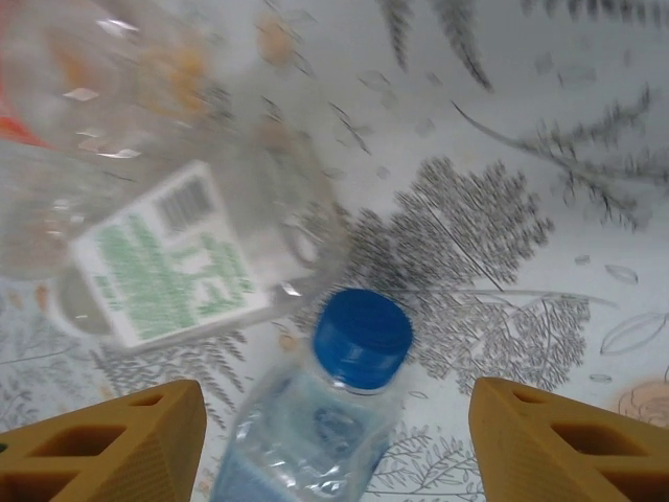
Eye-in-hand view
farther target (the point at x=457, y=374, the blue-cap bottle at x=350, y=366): The point at x=457, y=374
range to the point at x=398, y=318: 13.7 cm
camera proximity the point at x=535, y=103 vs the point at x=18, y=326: The point at x=535, y=103
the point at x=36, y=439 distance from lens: 6.5 cm
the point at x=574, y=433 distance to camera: 7.1 cm
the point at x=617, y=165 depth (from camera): 11.5 cm
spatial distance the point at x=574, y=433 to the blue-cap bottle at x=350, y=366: 6.8 cm
